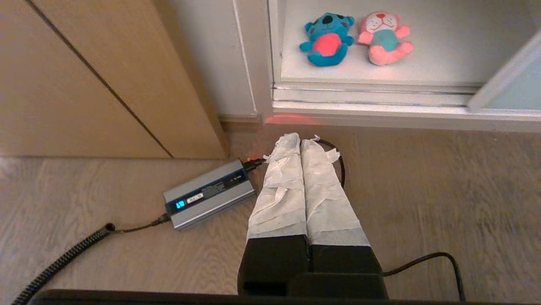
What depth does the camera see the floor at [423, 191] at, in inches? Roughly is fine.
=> 29 inches, roughly.
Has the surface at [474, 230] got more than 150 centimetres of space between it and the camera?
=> no
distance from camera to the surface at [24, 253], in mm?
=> About 737 millimetres.
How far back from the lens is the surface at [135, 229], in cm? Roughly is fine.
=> Depth: 74 centimetres.
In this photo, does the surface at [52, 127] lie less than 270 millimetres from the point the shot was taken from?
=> no
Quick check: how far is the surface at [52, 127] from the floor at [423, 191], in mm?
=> ~954 millimetres
